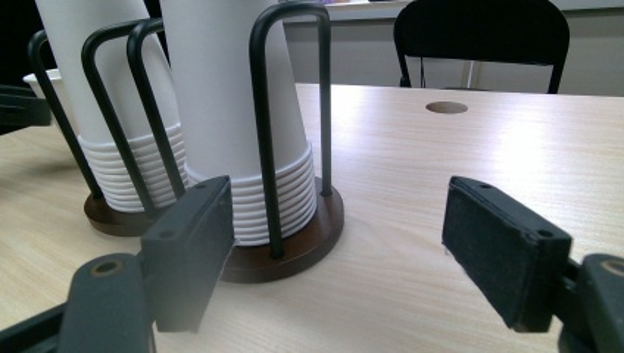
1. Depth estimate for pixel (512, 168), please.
10.2 in.
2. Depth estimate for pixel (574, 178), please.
9.4 in.
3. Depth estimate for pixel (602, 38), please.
44.6 in.
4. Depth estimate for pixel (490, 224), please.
3.0 in.
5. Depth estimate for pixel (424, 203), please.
8.9 in.
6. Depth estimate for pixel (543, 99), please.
15.8 in.
